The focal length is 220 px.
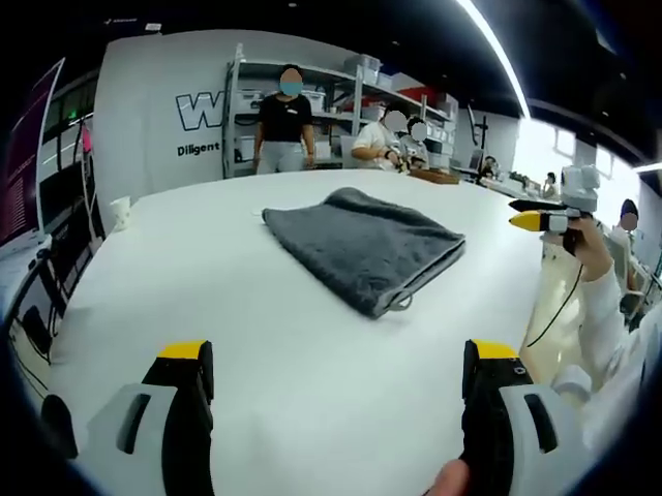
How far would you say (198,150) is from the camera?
6.595 feet

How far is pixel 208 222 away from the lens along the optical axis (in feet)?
1.53

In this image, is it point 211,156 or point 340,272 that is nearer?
point 340,272

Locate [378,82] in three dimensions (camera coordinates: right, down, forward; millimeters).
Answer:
(614, -2387, 2445)

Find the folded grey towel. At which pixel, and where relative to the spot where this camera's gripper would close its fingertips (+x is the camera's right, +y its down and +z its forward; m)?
(360, 246), offset (0.046, -0.053, 0.254)

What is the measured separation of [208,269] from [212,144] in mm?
2525

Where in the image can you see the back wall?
[155, 115]

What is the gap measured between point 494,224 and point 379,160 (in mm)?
1223

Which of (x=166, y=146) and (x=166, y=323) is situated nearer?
(x=166, y=323)

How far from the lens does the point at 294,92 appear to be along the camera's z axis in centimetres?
140.5

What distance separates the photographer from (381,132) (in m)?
1.62

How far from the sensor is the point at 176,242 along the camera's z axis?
367mm

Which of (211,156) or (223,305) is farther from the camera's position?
(211,156)

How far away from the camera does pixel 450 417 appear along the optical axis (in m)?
0.12

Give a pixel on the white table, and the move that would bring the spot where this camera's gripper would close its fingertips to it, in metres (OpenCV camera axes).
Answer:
(259, 341), offset (-0.075, 0.045, 0.075)

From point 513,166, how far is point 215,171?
6430 millimetres

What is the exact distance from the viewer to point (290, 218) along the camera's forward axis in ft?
1.50

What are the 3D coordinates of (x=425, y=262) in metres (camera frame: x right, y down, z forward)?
(0.148, 0.025, 0.338)

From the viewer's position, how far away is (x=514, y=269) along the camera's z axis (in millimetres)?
354

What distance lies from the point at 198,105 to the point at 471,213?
9.130 ft
